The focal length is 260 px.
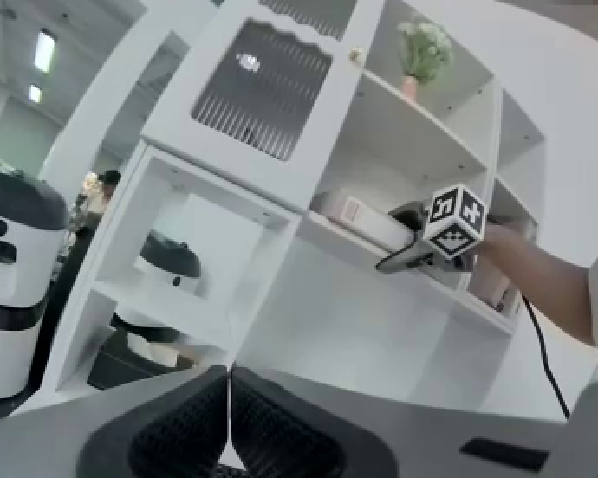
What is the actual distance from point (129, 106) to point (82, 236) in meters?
2.75

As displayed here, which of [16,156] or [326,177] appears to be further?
[16,156]

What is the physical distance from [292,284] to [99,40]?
299.0cm

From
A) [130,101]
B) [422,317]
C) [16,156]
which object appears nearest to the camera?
[422,317]

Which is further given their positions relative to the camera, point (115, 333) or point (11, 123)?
point (11, 123)

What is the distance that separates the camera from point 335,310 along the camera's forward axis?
3.424 feet

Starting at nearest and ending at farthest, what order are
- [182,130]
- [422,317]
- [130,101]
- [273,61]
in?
[182,130] < [273,61] < [422,317] < [130,101]

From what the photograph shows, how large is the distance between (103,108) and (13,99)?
469.7cm

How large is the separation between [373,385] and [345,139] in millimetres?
836

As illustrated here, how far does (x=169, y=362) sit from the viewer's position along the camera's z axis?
19.33 inches

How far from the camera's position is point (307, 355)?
1021 millimetres

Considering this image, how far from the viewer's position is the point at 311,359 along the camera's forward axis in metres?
1.02

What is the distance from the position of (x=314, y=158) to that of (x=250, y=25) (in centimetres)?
28.9

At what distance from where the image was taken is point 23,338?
1.860ft

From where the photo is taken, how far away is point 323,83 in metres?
0.45

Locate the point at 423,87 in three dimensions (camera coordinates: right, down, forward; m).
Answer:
(0.349, -0.394, 0.647)

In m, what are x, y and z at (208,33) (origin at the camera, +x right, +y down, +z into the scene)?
(-0.140, -0.374, 0.380)

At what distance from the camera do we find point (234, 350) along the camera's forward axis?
409mm

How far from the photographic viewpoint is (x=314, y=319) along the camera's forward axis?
1052 millimetres

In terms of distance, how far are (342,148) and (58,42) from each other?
3.44m

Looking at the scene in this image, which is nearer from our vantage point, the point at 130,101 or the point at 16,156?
the point at 130,101

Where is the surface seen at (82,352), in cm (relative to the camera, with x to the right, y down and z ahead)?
(-42.9, 24.3, 38.9)

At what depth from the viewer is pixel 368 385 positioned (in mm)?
911
